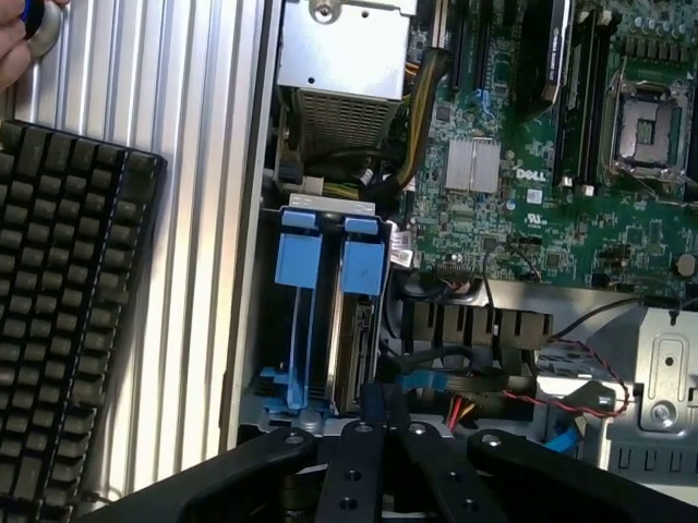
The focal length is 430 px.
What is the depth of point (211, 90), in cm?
37.5
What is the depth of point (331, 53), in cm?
21.2
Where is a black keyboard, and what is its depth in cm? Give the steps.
Position in the image: (79, 196)
Endpoints: (82, 138), (82, 472)
Apparent span = 472 - 138 = 334 px
Physical span: about 27.0 cm
Depth = focal length * physical span / apparent span = 430 * 27.0 / 334 = 34.8 cm
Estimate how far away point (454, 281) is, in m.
0.364
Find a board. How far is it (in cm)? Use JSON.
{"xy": [454, 226], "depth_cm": 36.8}
